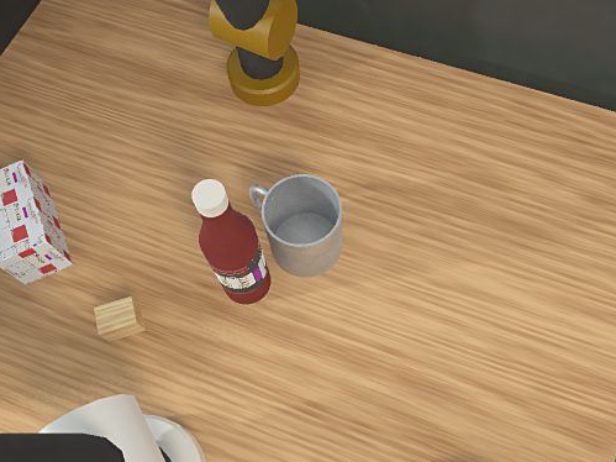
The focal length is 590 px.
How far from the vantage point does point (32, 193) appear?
0.728 m

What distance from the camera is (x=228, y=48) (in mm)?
900

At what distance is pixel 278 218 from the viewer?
0.748 meters

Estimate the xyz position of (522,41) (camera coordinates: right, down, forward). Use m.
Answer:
(0.309, -0.271, 0.854)

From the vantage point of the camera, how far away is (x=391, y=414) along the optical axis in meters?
0.664

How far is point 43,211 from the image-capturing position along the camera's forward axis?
738mm

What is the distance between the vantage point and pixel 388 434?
656 mm

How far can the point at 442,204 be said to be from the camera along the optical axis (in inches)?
30.39

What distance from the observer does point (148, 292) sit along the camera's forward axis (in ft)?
2.439

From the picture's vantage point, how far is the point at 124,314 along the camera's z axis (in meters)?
0.696
